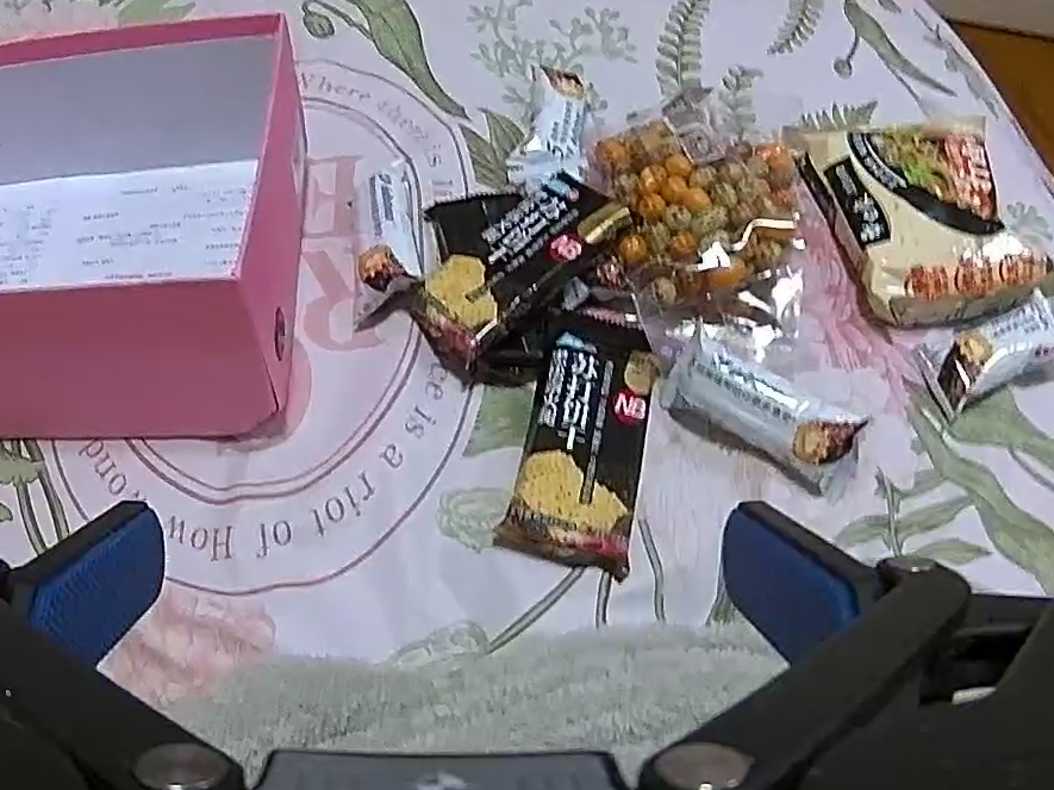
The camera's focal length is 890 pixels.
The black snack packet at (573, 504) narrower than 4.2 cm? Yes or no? No
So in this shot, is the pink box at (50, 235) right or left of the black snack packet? Left
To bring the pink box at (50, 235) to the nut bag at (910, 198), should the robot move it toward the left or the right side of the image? Right
